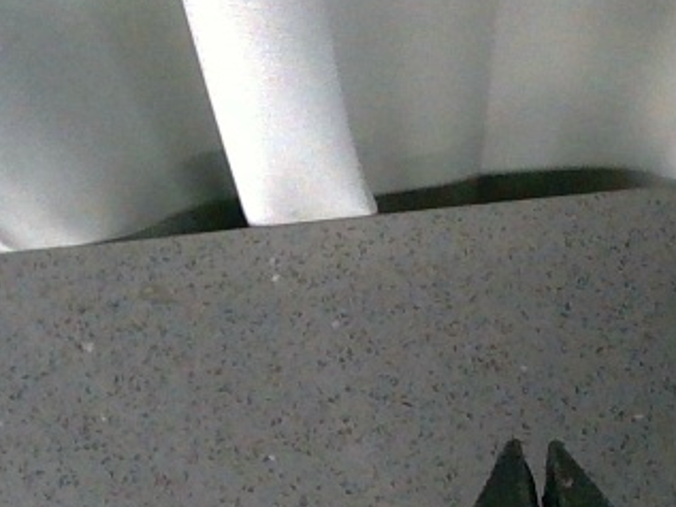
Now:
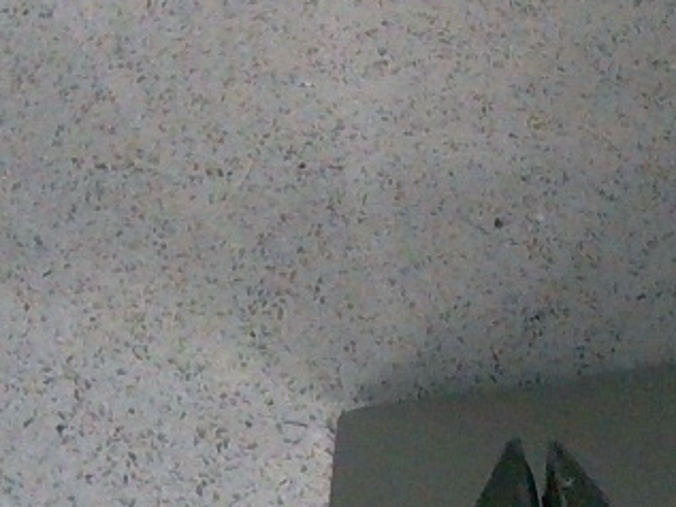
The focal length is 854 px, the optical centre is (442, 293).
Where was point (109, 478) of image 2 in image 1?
out of view
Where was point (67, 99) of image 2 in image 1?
[30, 485]
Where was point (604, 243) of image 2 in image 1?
out of view
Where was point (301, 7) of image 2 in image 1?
[265, 375]
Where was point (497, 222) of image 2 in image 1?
out of view
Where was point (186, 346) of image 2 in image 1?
out of view
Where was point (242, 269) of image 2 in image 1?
out of view
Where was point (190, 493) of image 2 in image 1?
out of view
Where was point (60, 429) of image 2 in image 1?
out of view
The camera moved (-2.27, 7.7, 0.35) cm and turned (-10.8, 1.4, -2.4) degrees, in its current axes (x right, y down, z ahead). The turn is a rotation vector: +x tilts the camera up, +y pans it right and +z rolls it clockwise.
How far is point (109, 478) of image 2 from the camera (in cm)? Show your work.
Same point in image 1: out of view, so can't triangulate
Depth by eye ≈ 28.0 cm
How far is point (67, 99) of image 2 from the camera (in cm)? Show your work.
Same point in image 1: (30, 485)
Lens distortion: small
Without the rotation = (30, 485) rotated by (10.8, -1.4, 2.4) degrees = (9, 305)
Shift in y = 305 − 99 = 206 px
Pixels from centre = 305 − 293 = 12 px
Depth = (focal length × move down − pixels from centre × move ahead) ÷ shift = (854 × 7.7 − 12 × 0.35) ÷ 206 = (6575.8 − 4.2) ÷ 206 = 6571.6 ÷ 206 = 31.9 cm
